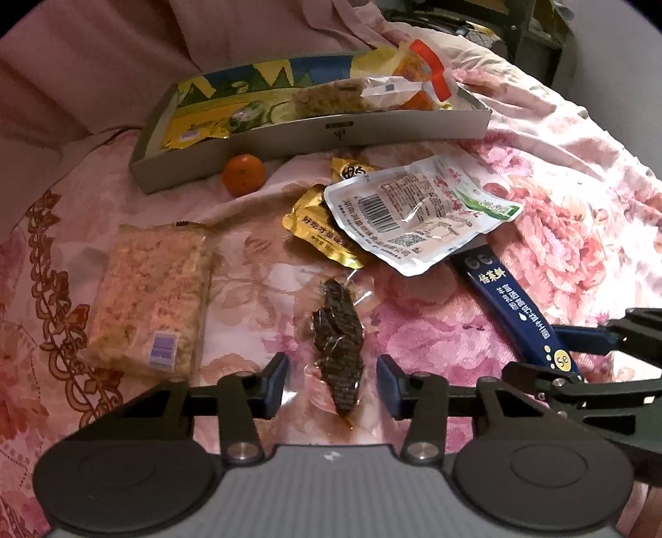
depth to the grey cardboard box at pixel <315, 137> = 236 mm.
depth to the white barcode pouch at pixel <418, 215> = 217 mm.
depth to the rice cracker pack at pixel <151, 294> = 159 mm.
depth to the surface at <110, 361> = 138 mm.
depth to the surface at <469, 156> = 273 mm.
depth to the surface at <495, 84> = 336 mm.
